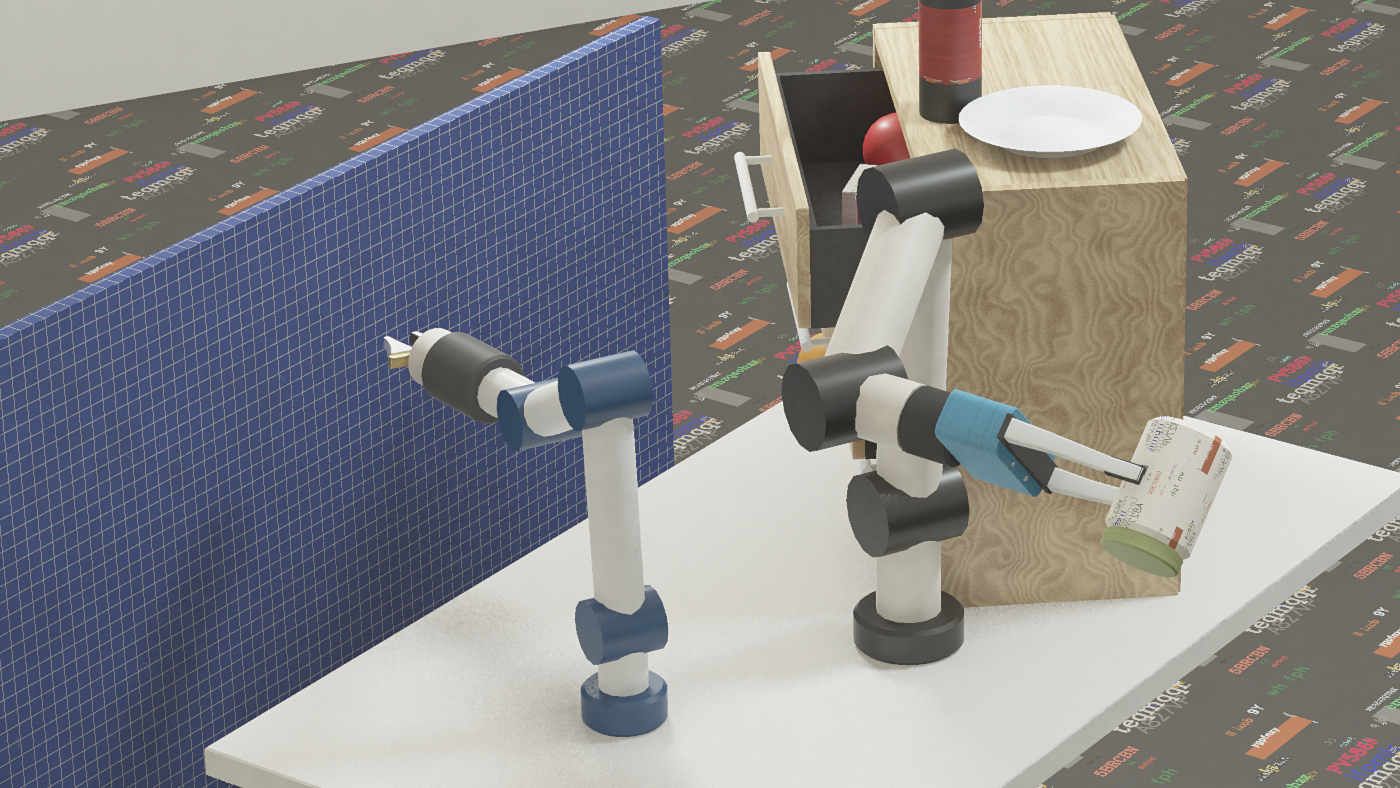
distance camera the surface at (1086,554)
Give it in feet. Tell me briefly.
15.0 feet, roughly.

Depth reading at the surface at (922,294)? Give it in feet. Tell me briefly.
Roughly 14.2 feet from the viewpoint.

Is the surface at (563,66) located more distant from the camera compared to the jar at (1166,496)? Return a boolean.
true

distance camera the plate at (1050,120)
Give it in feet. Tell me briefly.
Close to 15.0 feet.

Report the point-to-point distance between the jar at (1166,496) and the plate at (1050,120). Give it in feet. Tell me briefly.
Straight line: 2.1 feet.

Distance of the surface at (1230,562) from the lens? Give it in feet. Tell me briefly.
Looks like 15.3 feet.

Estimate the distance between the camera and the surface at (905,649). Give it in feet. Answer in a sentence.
It's about 14.7 feet away.

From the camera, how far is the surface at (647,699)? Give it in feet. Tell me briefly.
Around 14.3 feet.

